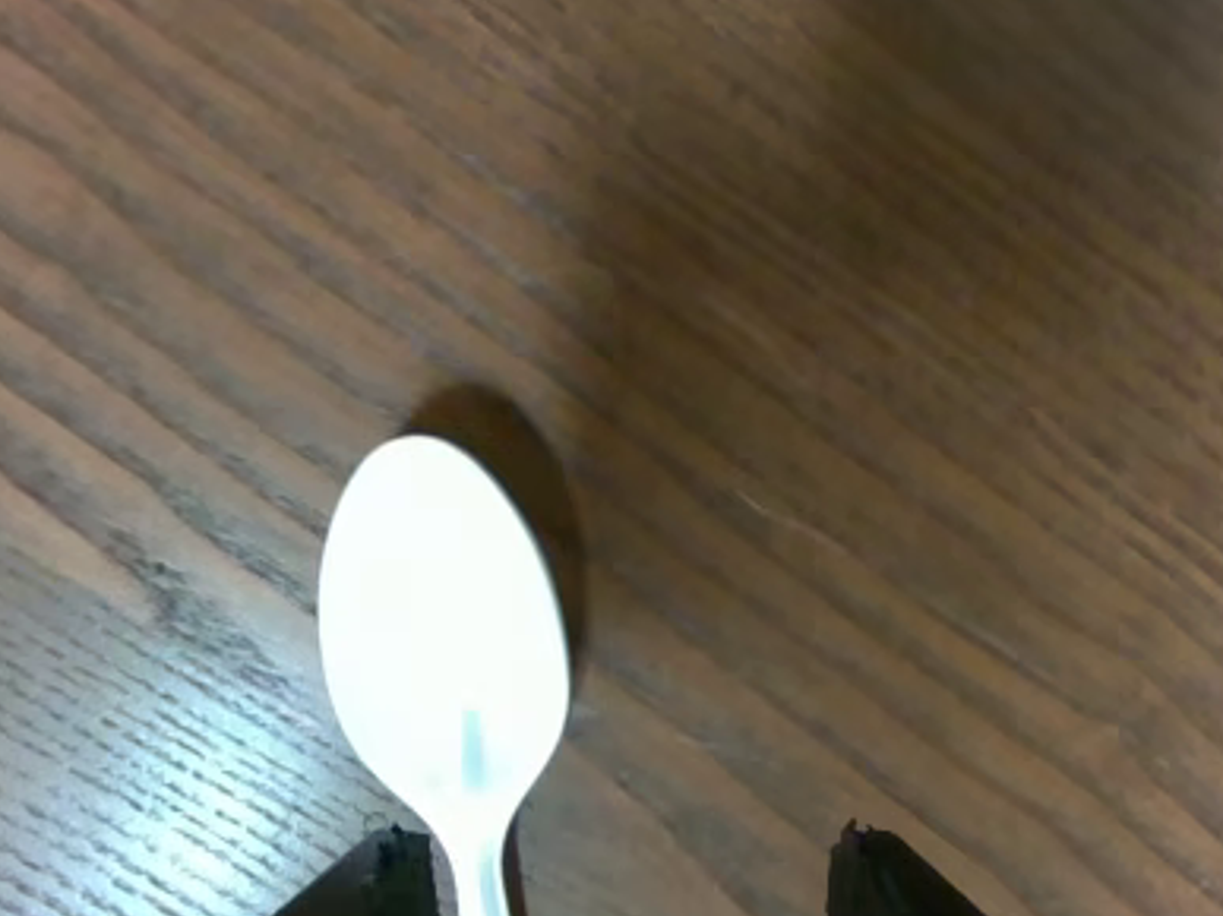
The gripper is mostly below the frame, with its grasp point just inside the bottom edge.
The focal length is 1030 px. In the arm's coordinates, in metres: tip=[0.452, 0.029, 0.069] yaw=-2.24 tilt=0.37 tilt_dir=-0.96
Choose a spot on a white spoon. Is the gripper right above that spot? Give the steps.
White spoon: at (440, 617)
Where the gripper would land: (565, 688)
Gap right in the picture ≈ -0.019 m
Gap up in the picture ≈ 0.012 m
Picture right, in the arm's axes = (cos(yaw), sin(yaw)) = (cos(-2.24), sin(-2.24)) = (-0.620, -0.784)
Picture up, in the arm's axes = (-sin(yaw), cos(yaw)) = (0.784, -0.620)
Move = gap right × picture right + gap up × picture up = -0.019 × (-0.620, -0.784) + 0.012 × (0.784, -0.620) = (0.021, 0.007) m
Goal = tip + move = (0.452, 0.029) + (0.021, 0.007) = (0.473, 0.036) m
Distance to move = √(0.021² + 0.007²) = 0.022 m
Lined up (within 0.02 m)? 0.022 ≥ 0.02, so no
